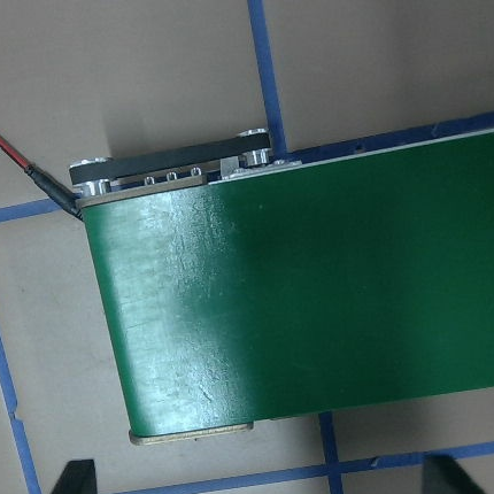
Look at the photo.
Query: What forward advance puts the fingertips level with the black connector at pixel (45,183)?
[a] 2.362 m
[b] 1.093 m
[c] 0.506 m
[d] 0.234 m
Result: [d]
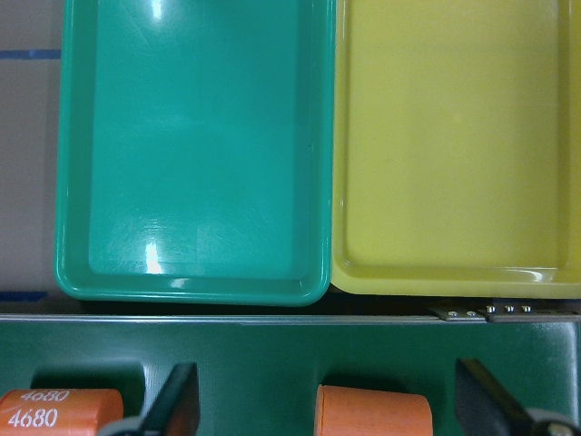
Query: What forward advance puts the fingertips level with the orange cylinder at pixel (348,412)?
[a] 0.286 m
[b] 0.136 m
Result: [b]
